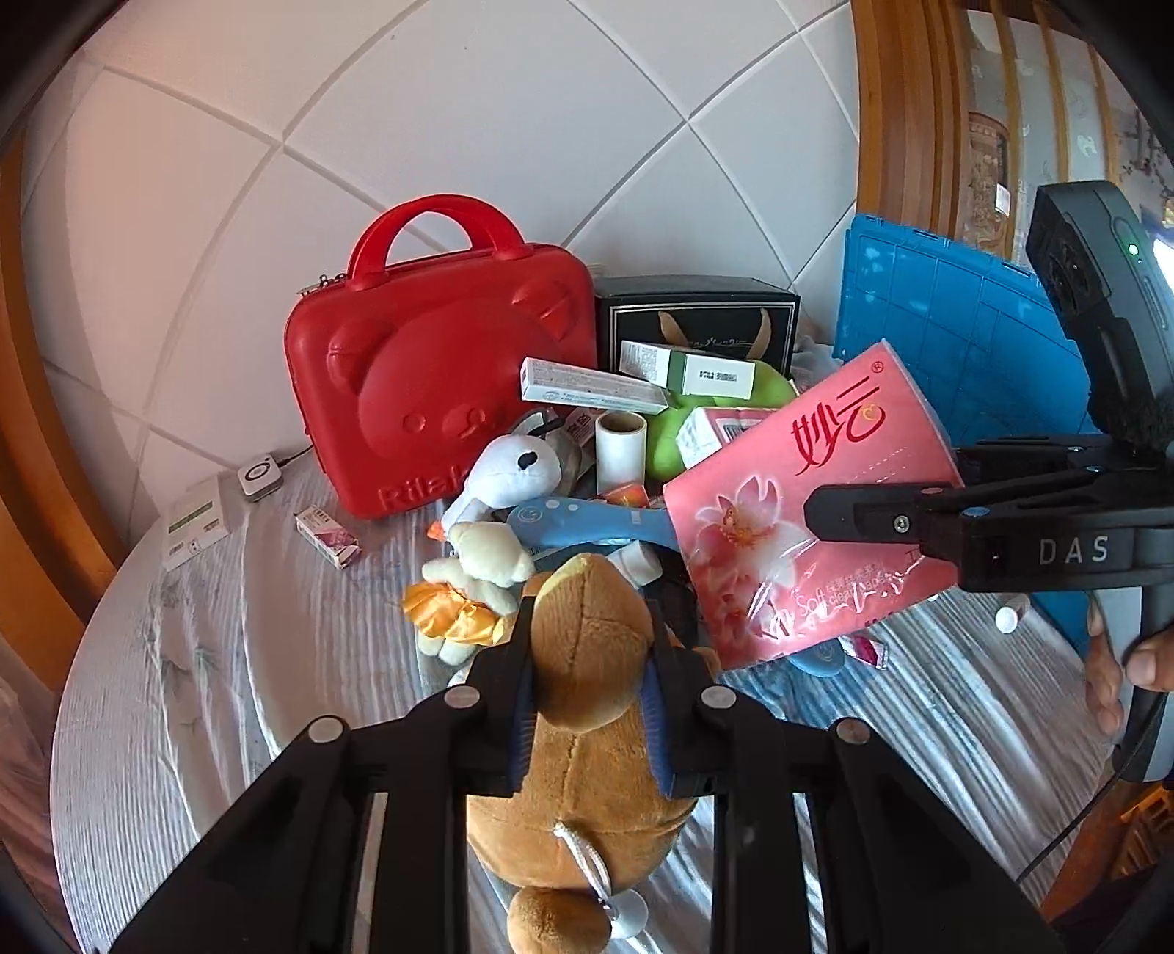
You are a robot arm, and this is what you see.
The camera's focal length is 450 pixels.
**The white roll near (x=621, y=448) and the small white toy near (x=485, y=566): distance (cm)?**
~15.3 cm.

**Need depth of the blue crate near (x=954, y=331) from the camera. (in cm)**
~31.3 cm.

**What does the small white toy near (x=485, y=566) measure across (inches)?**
~1.7 in.

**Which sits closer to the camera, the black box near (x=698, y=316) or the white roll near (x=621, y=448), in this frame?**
The white roll.

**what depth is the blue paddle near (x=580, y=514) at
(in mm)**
~321 mm.

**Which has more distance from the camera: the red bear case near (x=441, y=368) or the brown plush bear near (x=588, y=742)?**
The red bear case.

